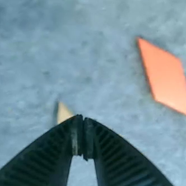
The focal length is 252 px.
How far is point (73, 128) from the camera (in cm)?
11.3
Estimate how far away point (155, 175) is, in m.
0.086
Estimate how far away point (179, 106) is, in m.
0.187
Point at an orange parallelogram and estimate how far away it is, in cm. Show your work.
Location: (165, 76)
Opposite edges: (147, 82), (184, 71)
Apparent size = sqrt((184 - 147)**2 + (82 - 71)**2) = 39 px
Real size ~ 2.7 cm
Distance from the camera = focal length * real size / apparent size = 252 * 2.7 / 39 = 17.4 cm
